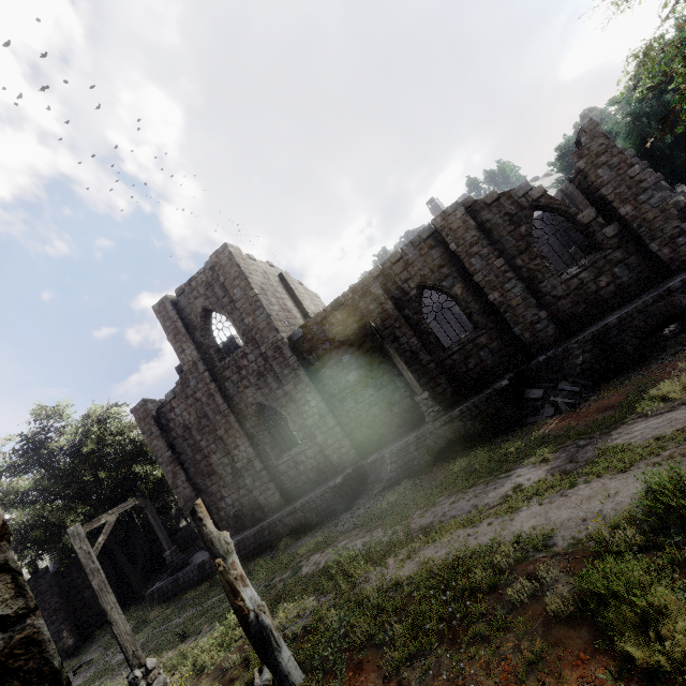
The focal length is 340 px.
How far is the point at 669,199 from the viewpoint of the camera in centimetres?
1658

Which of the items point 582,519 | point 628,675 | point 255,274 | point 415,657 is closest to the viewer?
point 628,675

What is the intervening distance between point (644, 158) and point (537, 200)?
20.8m

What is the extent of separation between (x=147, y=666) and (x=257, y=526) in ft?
27.0

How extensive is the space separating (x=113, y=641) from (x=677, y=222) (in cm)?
2859

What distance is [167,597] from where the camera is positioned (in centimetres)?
1759

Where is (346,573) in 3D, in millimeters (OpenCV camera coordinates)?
(100, 6187, 9188)

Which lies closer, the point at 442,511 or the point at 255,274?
the point at 442,511

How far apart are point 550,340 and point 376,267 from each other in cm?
771

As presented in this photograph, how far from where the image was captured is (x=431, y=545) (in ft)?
26.6

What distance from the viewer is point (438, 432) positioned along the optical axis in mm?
13211

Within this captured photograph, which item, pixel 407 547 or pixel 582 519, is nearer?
pixel 582 519

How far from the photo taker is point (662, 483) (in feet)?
18.6

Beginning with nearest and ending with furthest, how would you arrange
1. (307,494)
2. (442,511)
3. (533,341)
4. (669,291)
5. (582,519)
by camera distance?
(582,519) < (442,511) < (669,291) < (533,341) < (307,494)

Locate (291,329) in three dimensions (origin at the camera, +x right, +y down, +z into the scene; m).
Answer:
(-2.91, -0.75, 19.19)

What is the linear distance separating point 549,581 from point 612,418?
521 centimetres

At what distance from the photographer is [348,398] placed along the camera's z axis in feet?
53.7

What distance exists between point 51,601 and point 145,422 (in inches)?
465

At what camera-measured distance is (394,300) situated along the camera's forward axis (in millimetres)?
15555

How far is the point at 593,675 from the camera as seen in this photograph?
385 cm

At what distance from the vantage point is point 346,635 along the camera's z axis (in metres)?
6.92

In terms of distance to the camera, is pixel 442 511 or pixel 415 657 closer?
pixel 415 657

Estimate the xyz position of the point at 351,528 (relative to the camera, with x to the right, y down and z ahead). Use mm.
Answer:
(285, 6591, 12156)
